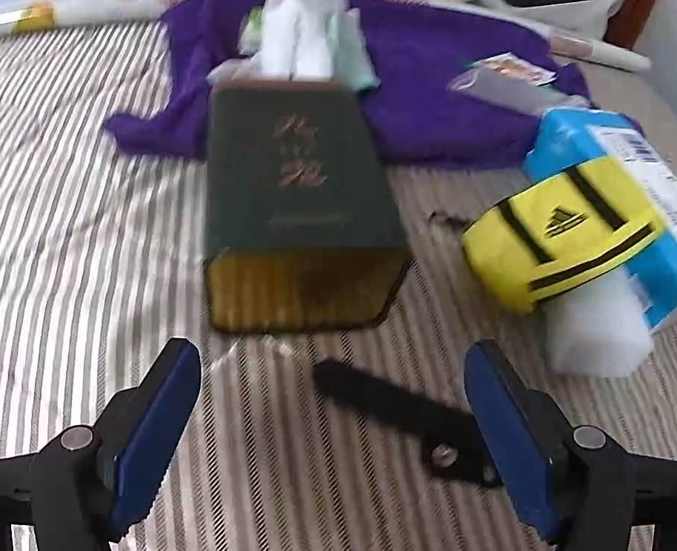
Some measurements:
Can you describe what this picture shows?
A gripper's two blue-padded fingers reach over a striped fabric surface holding a dark green block-shaped object, a yellow and black item, a blue package, a black strip-like object and a purple cloth.
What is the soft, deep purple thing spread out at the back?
It is a piece of purple cloth, possibly a towel.
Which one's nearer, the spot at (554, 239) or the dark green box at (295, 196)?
dark green box
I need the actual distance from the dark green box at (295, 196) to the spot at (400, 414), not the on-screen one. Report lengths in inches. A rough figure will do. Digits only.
4
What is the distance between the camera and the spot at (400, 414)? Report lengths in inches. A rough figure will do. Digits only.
7
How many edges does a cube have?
Twelve edges
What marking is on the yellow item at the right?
Black stripes and an Adidas logo
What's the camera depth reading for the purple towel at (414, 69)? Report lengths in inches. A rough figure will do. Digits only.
14
